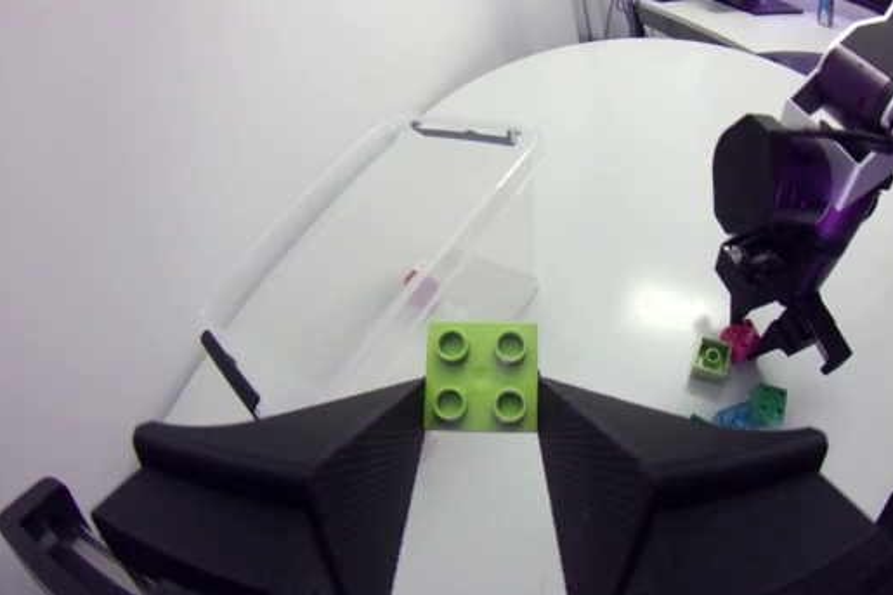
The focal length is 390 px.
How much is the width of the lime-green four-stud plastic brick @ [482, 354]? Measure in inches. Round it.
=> 1 in
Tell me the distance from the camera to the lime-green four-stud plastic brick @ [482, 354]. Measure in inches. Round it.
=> 4 in
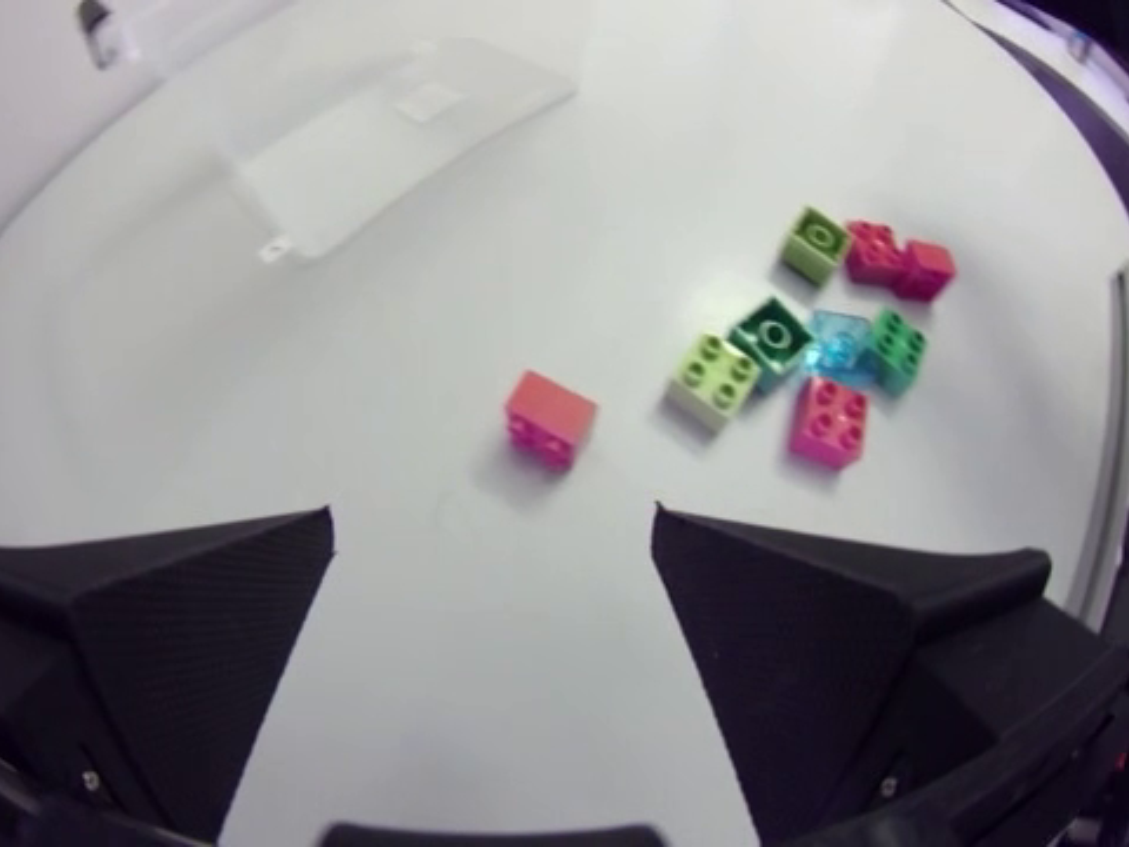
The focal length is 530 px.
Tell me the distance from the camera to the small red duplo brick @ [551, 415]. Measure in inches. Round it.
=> 8 in
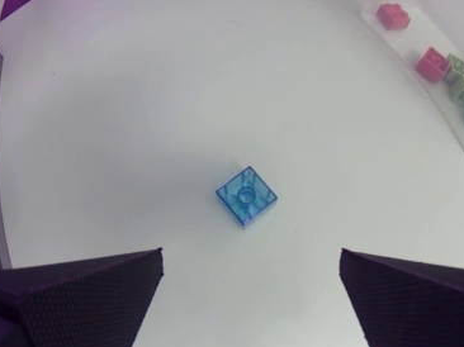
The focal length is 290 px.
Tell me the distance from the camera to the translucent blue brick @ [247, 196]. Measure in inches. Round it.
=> 8 in
